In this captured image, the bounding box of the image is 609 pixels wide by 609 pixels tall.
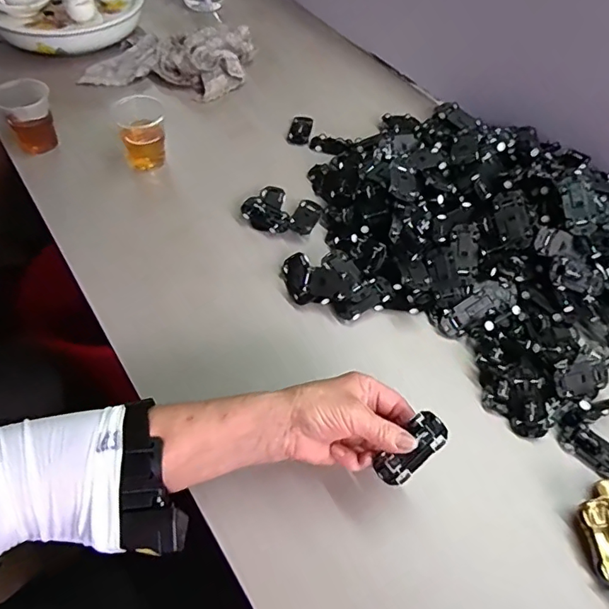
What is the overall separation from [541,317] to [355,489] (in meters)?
0.257

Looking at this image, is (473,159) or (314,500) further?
(473,159)

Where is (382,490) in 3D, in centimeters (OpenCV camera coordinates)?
(6.8, 16.3, 43.2)

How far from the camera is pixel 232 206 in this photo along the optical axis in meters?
0.617

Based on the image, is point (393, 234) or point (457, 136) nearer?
point (393, 234)

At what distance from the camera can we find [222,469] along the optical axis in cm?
38.4

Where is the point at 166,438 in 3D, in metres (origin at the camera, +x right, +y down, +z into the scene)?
(-0.103, 0.100, 0.367)

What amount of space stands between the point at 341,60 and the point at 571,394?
0.714 meters

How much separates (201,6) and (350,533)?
0.931 m

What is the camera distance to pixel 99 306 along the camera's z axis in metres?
0.545

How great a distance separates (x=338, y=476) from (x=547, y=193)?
0.376m

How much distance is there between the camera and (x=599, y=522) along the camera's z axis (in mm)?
406

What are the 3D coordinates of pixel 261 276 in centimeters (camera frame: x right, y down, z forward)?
(-4.9, -3.2, 55.3)

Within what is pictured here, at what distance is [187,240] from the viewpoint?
1.960 ft

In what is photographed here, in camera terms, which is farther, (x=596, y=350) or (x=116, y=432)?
(x=596, y=350)

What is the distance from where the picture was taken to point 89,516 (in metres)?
0.356

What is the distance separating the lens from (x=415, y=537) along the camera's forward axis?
41.0cm

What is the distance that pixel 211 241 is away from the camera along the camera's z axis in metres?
0.589

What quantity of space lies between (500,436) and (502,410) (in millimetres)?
26

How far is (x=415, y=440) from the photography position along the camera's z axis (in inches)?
14.89

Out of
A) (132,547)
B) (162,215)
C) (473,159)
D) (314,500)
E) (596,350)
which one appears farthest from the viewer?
(162,215)

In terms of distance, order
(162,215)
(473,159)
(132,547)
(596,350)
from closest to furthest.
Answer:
(132,547) < (596,350) < (473,159) < (162,215)

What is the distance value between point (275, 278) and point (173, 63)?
43.5 centimetres
